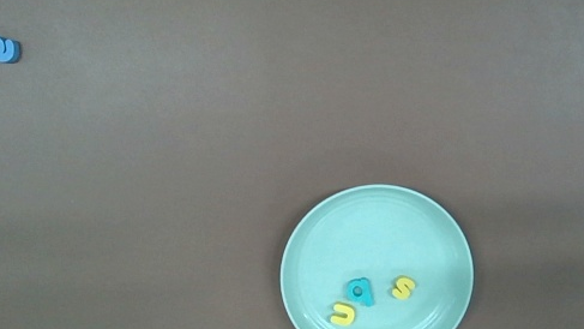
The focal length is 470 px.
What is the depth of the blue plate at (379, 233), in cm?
48.5
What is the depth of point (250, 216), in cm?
49.2
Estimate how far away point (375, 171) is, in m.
0.48
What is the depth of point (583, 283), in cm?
50.3
